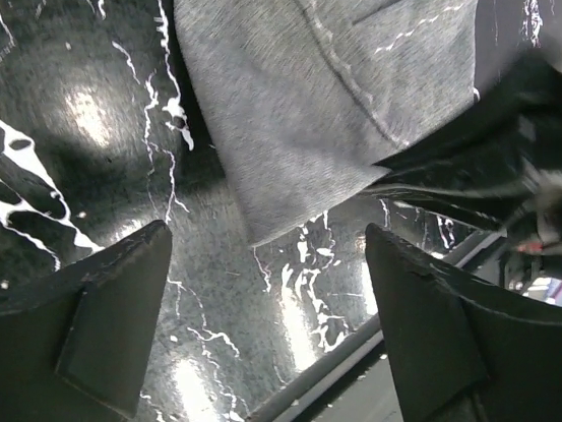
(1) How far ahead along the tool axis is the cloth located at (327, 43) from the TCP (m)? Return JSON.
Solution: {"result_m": 0.129}
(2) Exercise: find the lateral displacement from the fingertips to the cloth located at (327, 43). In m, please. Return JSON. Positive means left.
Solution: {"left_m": -0.031}
